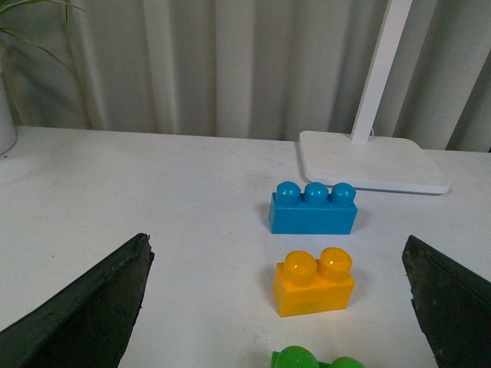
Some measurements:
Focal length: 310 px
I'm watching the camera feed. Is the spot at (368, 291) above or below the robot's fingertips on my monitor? below
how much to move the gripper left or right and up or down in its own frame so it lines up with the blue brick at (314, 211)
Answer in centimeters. 6.9 centimeters right, then 13.0 centimeters down
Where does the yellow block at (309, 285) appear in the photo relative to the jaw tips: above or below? below
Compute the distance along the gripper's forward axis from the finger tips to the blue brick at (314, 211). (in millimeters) about 210 millimeters
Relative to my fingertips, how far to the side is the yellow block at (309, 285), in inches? 1.7 inches right
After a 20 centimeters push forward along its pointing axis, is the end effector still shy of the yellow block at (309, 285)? no
